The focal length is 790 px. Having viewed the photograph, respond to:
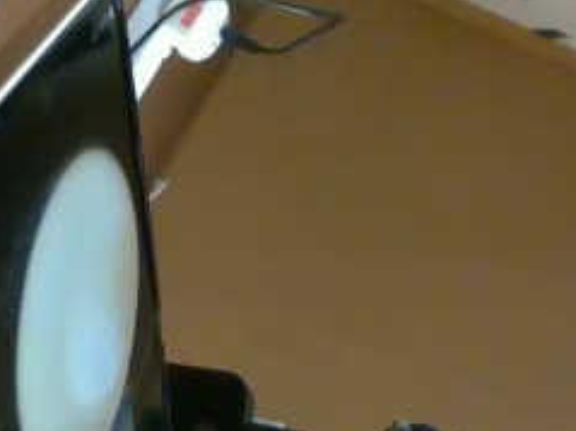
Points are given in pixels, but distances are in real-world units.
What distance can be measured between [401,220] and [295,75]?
0.216 metres

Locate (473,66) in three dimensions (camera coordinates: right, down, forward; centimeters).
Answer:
(21.1, -17.8, 99.4)

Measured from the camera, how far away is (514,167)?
38.19 inches

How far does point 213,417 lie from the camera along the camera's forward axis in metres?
0.272

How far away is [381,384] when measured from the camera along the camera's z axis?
0.923 metres

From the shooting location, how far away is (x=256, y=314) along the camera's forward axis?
93.3 centimetres

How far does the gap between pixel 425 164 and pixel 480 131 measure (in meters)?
0.075

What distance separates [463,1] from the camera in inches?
38.07

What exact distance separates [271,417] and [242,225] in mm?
223

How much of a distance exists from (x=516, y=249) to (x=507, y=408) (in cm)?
17.3

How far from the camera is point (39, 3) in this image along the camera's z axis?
1.383 ft

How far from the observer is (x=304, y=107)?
0.978 meters

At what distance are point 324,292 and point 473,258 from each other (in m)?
0.168

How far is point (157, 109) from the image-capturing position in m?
0.763

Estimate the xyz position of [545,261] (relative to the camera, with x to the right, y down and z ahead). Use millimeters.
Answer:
(274, 49, 952)

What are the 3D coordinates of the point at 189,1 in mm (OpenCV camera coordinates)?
(-72, -154, 558)

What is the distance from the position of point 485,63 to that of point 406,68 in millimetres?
90

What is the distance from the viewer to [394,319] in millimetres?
934
